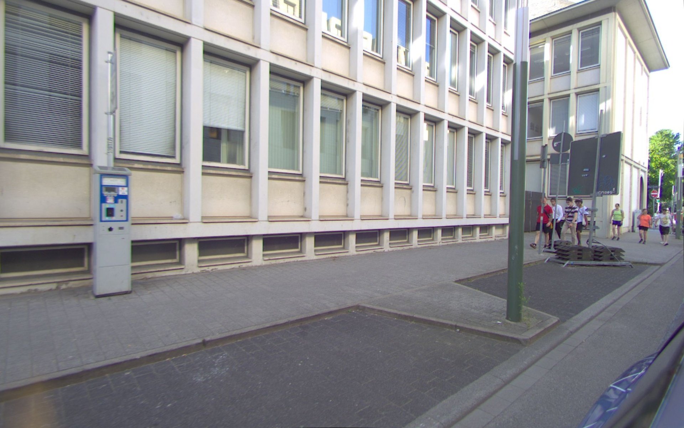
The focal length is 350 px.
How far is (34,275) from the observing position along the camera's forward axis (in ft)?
15.9

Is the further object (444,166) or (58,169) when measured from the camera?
(444,166)

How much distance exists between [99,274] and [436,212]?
920cm

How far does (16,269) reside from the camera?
478 cm

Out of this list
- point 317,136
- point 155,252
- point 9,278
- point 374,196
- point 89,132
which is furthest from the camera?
point 374,196

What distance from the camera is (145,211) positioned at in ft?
18.9

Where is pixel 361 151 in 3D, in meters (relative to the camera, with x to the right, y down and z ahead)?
(0.65, -1.53, 9.65)

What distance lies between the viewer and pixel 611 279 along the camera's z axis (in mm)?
7697

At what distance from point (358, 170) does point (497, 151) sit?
798 cm

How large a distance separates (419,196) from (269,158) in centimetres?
472

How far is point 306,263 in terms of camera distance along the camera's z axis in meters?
7.38

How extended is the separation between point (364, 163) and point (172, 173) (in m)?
5.20

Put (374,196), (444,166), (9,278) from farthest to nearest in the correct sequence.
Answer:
(444,166) > (374,196) > (9,278)

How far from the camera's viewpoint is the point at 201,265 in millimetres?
6262

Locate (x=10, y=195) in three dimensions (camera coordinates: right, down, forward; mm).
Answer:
(-4316, -186, 4672)

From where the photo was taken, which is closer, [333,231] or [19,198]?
[19,198]

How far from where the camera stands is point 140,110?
5.75 m

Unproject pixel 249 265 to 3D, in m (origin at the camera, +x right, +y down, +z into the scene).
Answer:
(-1.70, 1.03, 6.80)

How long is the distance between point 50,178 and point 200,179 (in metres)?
2.04

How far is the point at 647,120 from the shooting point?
80.2ft

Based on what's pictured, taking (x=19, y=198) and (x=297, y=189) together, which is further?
(x=297, y=189)

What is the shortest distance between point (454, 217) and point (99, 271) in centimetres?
979

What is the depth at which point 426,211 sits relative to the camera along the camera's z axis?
35.9 ft
